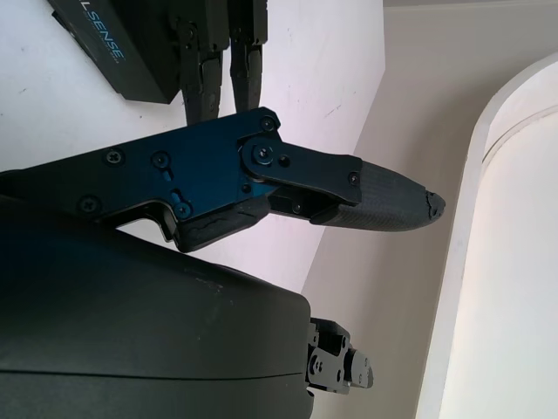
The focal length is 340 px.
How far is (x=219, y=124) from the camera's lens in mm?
87

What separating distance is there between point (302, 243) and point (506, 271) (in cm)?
51.9

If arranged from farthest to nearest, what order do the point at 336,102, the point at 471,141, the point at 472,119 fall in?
1. the point at 472,119
2. the point at 471,141
3. the point at 336,102

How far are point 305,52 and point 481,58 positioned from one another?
0.883m

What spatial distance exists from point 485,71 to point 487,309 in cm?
74.2

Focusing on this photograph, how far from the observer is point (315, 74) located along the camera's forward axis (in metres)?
0.533

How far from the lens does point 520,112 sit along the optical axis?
93.6cm

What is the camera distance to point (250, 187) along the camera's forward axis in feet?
0.284

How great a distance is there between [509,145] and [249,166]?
1.097 m

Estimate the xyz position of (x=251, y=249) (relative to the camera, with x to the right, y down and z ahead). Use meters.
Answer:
(-0.048, 0.054, 0.476)

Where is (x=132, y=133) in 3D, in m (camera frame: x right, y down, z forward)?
(-0.118, -0.059, 0.260)

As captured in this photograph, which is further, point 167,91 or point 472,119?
point 472,119

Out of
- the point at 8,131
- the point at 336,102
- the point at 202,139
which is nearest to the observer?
the point at 202,139

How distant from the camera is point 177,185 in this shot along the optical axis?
0.259ft

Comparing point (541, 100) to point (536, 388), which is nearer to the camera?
point (536, 388)

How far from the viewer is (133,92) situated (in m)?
0.233

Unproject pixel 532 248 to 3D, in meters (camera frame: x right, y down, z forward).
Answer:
(0.589, 0.091, 0.813)

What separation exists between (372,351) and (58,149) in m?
0.779

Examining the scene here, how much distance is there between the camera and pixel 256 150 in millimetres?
86

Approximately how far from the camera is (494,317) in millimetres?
764

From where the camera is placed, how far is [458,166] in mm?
998

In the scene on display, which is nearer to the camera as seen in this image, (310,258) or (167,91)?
(167,91)

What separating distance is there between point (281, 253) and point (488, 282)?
54.9cm
